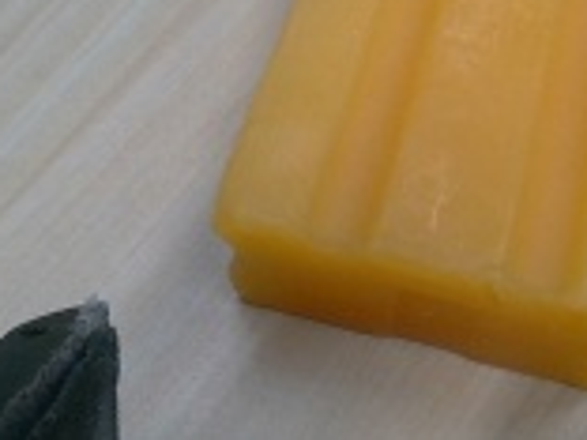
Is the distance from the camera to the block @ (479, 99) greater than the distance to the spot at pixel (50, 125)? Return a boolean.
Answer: False
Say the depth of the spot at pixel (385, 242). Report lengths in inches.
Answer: Roughly 5 in from the viewpoint.
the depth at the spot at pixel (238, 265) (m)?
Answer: Maybe 0.14 m.
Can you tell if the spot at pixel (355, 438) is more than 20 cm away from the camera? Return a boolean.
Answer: False
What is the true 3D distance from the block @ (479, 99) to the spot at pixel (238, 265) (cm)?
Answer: I'd say 5 cm.
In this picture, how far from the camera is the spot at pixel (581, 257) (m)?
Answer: The depth is 0.12 m.
